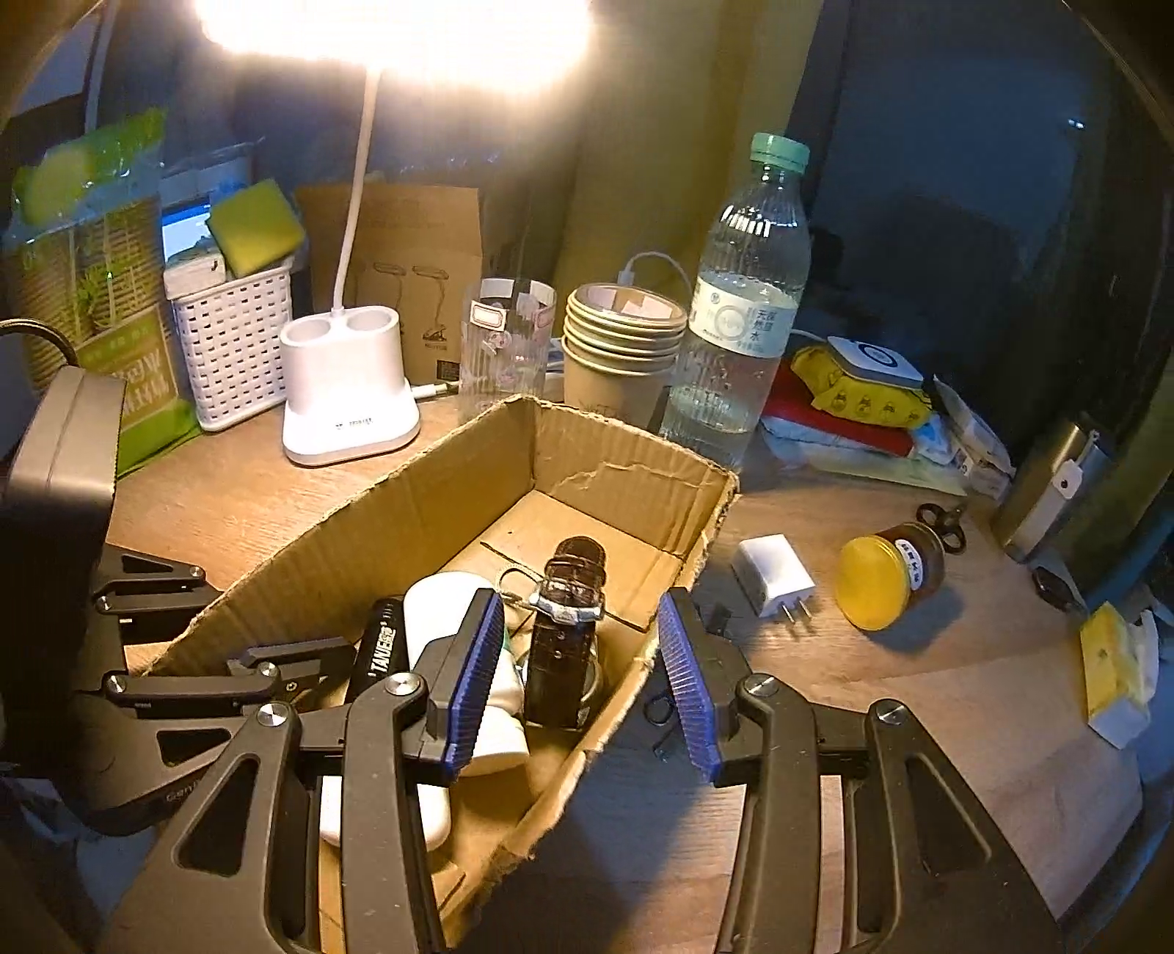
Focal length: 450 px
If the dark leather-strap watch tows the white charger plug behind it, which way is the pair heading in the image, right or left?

Left

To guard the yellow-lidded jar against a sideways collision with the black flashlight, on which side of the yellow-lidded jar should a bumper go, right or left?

Left

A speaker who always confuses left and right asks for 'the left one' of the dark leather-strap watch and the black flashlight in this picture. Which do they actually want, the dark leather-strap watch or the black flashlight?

The dark leather-strap watch

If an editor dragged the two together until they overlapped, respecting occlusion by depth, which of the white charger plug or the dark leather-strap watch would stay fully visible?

The dark leather-strap watch

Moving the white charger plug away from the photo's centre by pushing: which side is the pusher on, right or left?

Left

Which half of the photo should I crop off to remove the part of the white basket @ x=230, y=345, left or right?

Left

